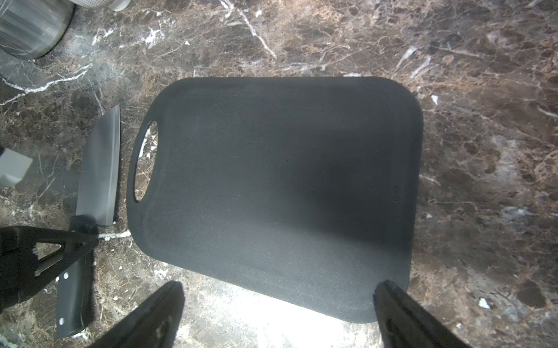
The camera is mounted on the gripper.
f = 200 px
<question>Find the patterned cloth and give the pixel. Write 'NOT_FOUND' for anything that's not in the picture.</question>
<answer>NOT_FOUND</answer>
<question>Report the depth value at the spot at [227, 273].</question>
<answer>Roughly 195 mm.</answer>
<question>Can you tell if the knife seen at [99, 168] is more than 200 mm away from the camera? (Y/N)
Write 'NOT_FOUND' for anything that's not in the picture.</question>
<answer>Y</answer>
